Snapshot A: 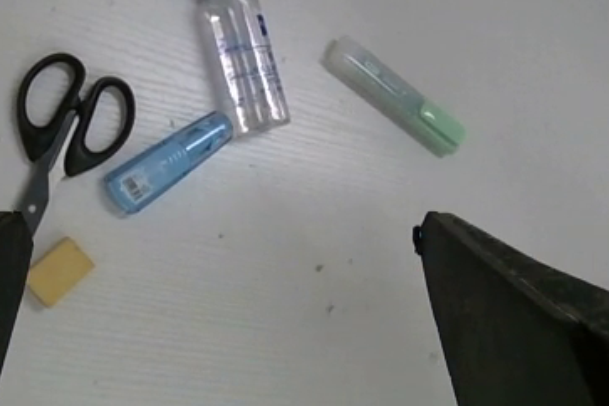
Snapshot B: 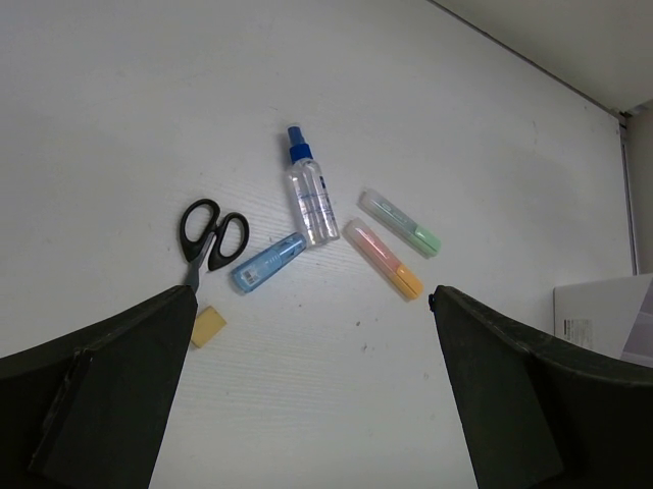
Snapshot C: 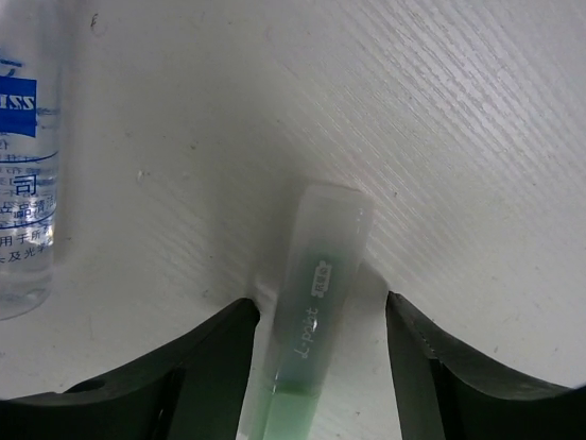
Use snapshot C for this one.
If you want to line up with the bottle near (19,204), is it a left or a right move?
left

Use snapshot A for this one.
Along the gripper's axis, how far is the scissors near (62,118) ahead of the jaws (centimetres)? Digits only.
15.9

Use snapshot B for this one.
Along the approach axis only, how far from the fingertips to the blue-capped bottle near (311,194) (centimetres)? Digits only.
22.0

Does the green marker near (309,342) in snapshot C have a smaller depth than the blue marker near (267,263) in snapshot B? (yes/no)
yes

